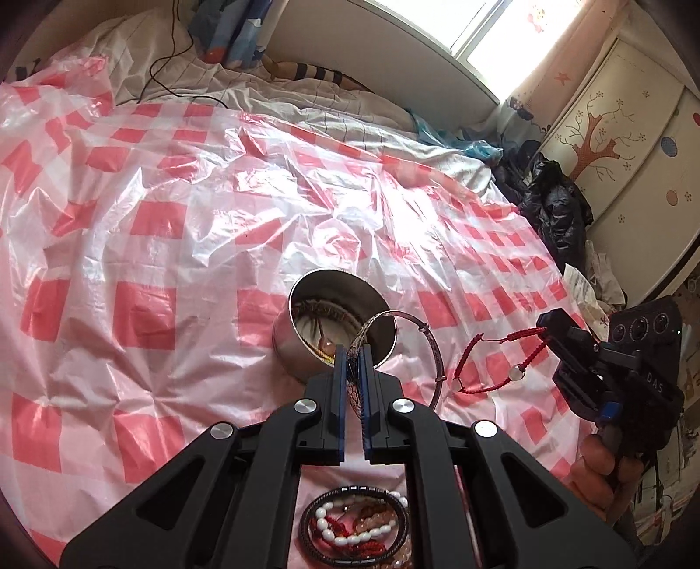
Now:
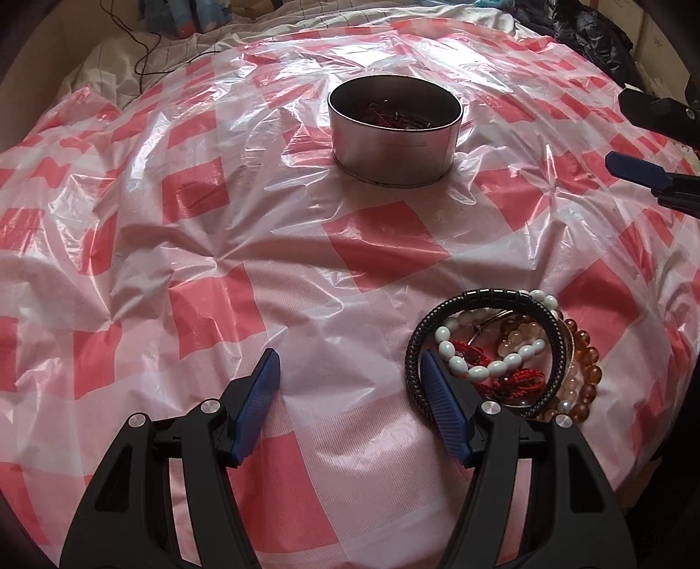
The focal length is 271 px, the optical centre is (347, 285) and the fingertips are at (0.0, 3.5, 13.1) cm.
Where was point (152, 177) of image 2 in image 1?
[109, 268]
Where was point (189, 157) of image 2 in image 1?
[148, 268]
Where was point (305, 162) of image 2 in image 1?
[248, 337]
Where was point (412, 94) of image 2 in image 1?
[359, 298]
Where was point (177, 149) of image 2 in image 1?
[140, 244]
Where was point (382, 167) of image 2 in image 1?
[306, 373]
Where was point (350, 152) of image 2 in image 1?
[287, 345]
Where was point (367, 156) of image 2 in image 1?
[299, 360]
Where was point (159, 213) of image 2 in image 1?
[108, 324]
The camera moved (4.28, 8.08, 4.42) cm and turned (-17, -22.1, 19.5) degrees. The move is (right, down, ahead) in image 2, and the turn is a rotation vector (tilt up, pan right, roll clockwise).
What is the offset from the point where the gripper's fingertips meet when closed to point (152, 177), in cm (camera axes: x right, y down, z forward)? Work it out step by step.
In image 1: (109, 268)
Lens distortion: noticeable, but triangulation still works here
Without the rotation = (109, 268) rotated by (17, 22.1, -19.5) degrees = (243, 248)
Disparity in x = 243 − 152 = 91 px
Pixels from centre = 243 − 347 = -104 px
Depth = (focal length × move right − pixels from centre × move ahead) ÷ disparity = (271 × 4.28 − (-104) × 4.42) ÷ 91 = (1159.88 − (-459.68)) ÷ 91 = 1619.56 ÷ 91 = 17.8 cm
Right of the camera ≈ -17.2 cm
Down from the camera ≈ -9.4 cm
Offset = (right, down, depth) − fingertips = (-17.2, -9.4, 17.8) − (0.0, 3.5, 13.1) = (-17.2, -12.9, 4.7) cm
Would closing now pinch that exact spot? no
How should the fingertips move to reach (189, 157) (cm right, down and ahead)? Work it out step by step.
In image 1: (148, 268)
Lens distortion: too large to triangulate
Estimated depth ≈ 18.9 cm
Right of the camera ≈ -13.9 cm
Down from the camera ≈ -11.2 cm
Offset = (right, down, depth) − fingertips = (-13.9, -11.2, 18.9) − (0.0, 3.5, 13.1) = (-13.9, -14.7, 5.8) cm
Would closing now pinch that exact spot? no
